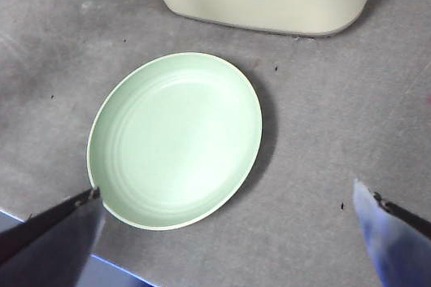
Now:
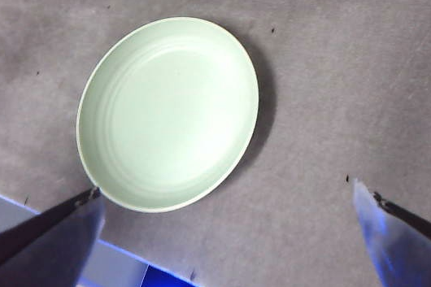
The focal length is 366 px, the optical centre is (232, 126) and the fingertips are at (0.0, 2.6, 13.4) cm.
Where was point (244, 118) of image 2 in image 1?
[247, 145]
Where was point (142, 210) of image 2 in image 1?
[144, 228]
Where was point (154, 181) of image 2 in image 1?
[158, 202]
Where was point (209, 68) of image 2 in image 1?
[216, 99]
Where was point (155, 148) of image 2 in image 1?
[161, 170]
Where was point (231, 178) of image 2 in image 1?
[232, 202]
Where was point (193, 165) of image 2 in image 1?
[196, 188]
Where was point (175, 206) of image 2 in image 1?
[176, 226]
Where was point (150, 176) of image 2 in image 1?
[155, 197]
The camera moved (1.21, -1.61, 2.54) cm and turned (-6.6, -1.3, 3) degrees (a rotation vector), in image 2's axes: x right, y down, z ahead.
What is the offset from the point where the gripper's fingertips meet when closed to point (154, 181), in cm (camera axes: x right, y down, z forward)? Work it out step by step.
Same point in image 1: (158, 202)
Lens distortion: small
Corrected for the turn = (158, 202) rotated by (6.6, 1.3, -3) degrees = (171, 162)
Disparity in y = 162 − 181 = -19 px
Pixels from centre = 162 − 126 = 36 px
Depth = (focal length × move down − pixels from centre × move ahead) ÷ disparity = (366 × (-1.61) − 36 × 2.54) ÷ (-19) = (-589.26 − 91.44) ÷ (-19) = -680.7 ÷ (-19) = 35.8 cm
Right of the camera = (x − centre x) × depth ÷ focal length = (154 − 232) × 35.8 ÷ 366 = -7.6 cm
Down from the camera = (y − centre y) × depth ÷ focal length = (181 − 126) × 35.8 ÷ 366 = 5.4 cm
From the fingertips = (right, down, depth) − fingertips = (-7.6, 5.4, 35.8) − (0.0, 2.6, 13.4) = (-7.6, 2.8, 22.4) cm
Between the fingers? no
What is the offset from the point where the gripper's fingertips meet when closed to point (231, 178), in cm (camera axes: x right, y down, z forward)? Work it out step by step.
Same point in image 1: (232, 202)
Lens distortion: small
Corrected for the turn = (232, 202) rotated by (6.6, 1.3, -3) degrees = (243, 159)
Disparity in y = 159 − 178 = -19 px
Pixels from centre = 159 − 126 = 33 px
Depth = (focal length × move down − pixels from centre × move ahead) ÷ disparity = (366 × (-1.61) − 33 × 2.54) ÷ (-19) = (-589.26 − 83.82) ÷ (-19) = -673.08 ÷ (-19) = 35.4 cm
Right of the camera = (x − centre x) × depth ÷ focal length = (231 − 232) × 35.4 ÷ 366 = -0.1 cm
Down from the camera = (y − centre y) × depth ÷ focal length = (178 − 126) × 35.4 ÷ 366 = 5.0 cm
From the fingertips = (right, down, depth) − fingertips = (-0.1, 5.0, 35.4) − (0.0, 2.6, 13.4) = (-0.1, 2.4, 22.0) cm
Between the fingers? no
